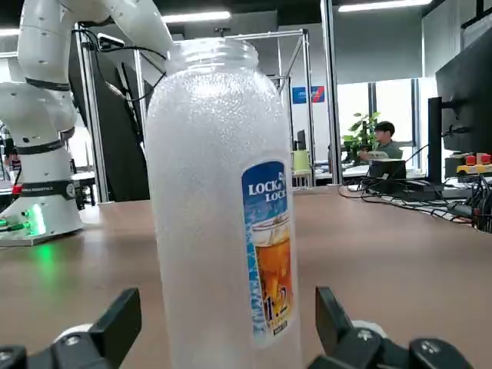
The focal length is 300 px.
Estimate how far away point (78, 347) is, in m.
0.092
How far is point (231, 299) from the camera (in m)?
0.160
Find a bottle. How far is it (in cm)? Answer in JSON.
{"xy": [223, 192], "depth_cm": 15.3}
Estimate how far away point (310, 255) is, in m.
0.511
